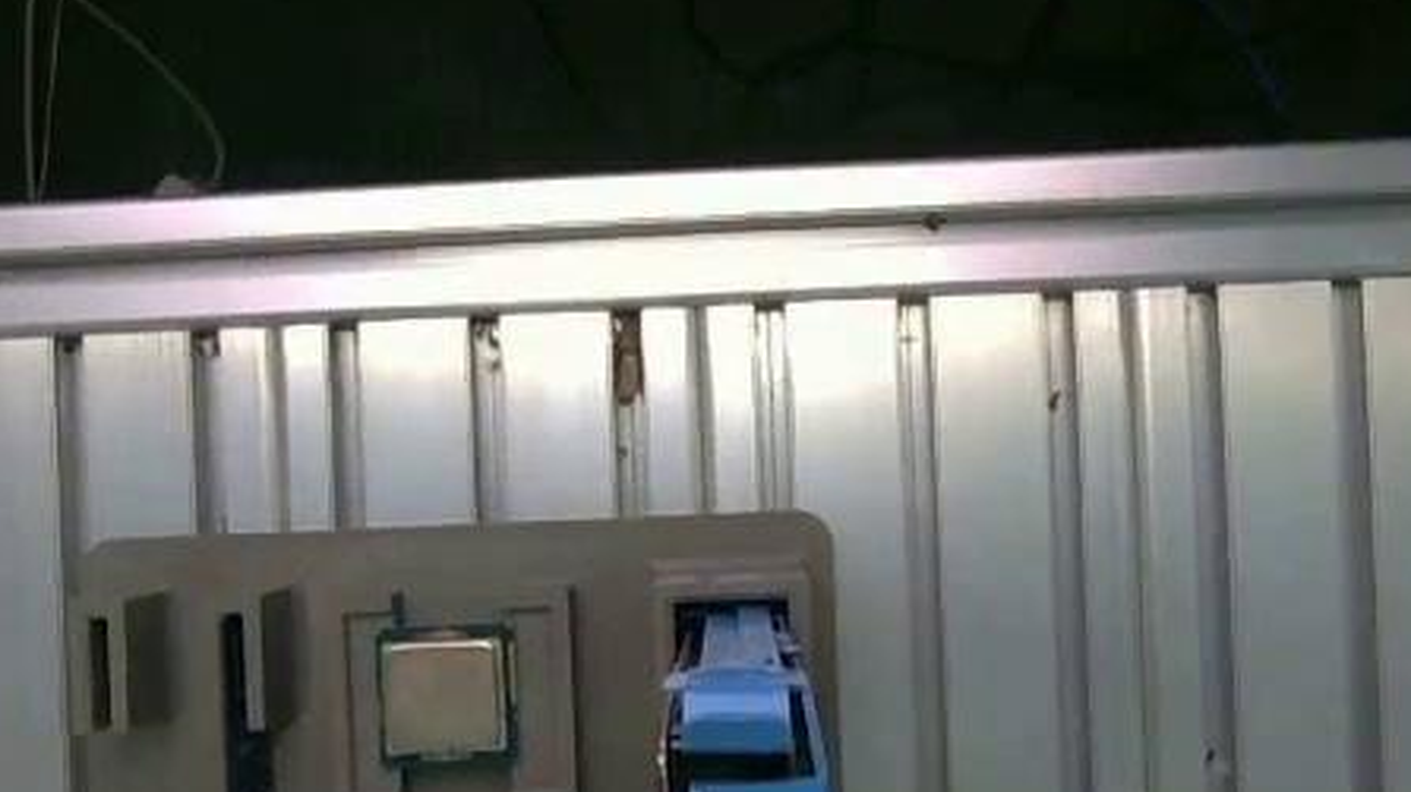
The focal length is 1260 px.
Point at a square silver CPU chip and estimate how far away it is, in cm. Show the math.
Pixel: (446, 683)
Edge pixels: (383, 695), (509, 695)
Span in the image = 509 - 383 = 126 px
Physical span ≈ 3.4 cm
Distance = focal length × physical span / span in the image = 1260 × 3.4 / 126 = 34.0 cm
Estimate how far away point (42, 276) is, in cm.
35.6
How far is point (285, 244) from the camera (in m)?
0.354
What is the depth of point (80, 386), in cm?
35.7
